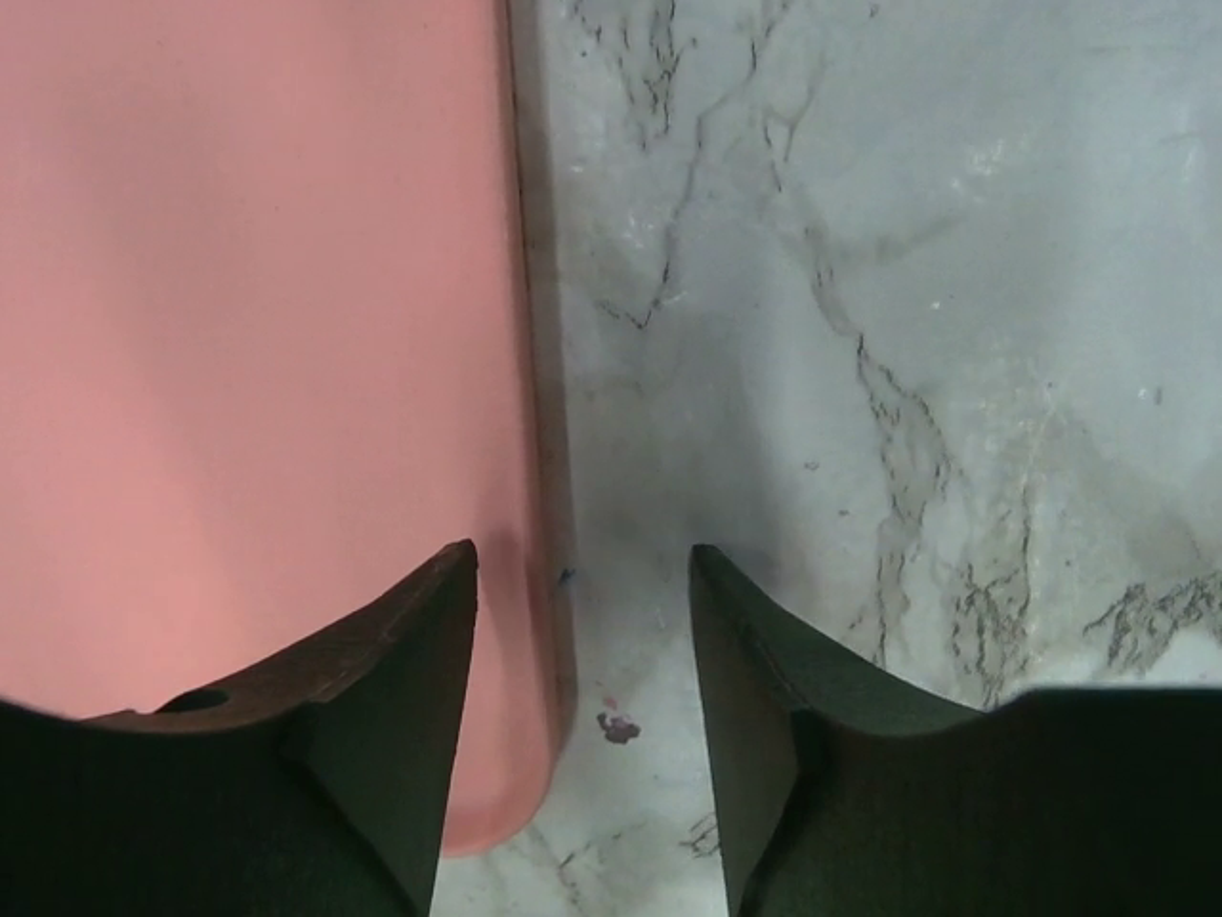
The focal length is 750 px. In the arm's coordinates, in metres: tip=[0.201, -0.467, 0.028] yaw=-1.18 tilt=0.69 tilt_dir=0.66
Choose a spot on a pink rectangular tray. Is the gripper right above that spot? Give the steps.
Pink rectangular tray: at (264, 367)
Where the gripper would land: (592, 550)
Offset right in the image ≈ -0.070 m
Offset up in the image ≈ 0.037 m
Image right, in the arm's axes = (cos(yaw), sin(yaw)) = (cos(-1.18), sin(-1.18)) = (0.381, -0.925)
Image up, in the arm's axes = (-sin(yaw), cos(yaw)) = (0.925, 0.381)
Move = offset right × image right + offset up × image up = -0.070 × (0.381, -0.925) + 0.037 × (0.925, 0.381) = (0.008, 0.079) m
Goal = tip + move = (0.201, -0.467) + (0.008, 0.079) = (0.209, -0.388) m
Distance to move = √(0.008² + 0.079²) = 0.079 m
Lined up (within 0.02 m)? 0.079 ≥ 0.02, so no
